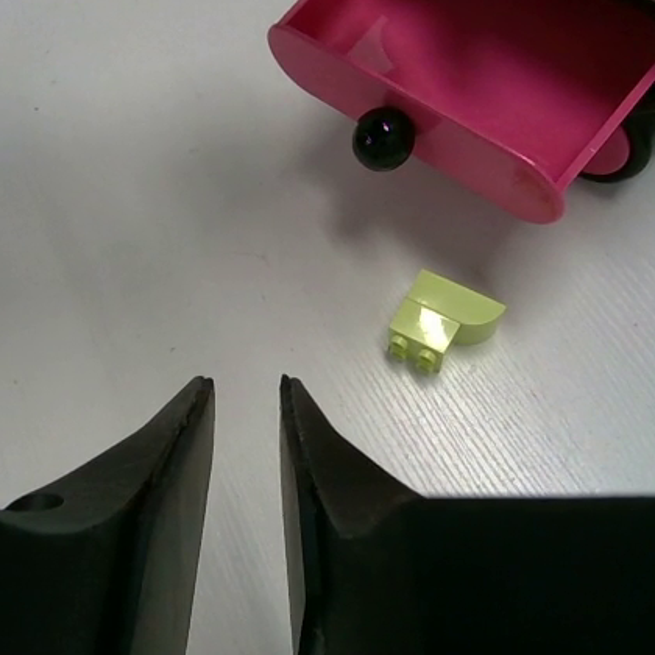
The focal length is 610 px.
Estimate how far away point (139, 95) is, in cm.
45.0
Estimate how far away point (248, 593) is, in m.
0.308
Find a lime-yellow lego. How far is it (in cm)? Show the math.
Location: (443, 314)
Edge pixels: (421, 370), (463, 286)
Apparent size = sqrt((463 - 421)**2 + (370 - 286)**2) = 94 px
Real size ~ 4.9 cm
Depth = focal length * real size / apparent size = 610 * 4.9 / 94 = 31.8 cm
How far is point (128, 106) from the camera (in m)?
0.448
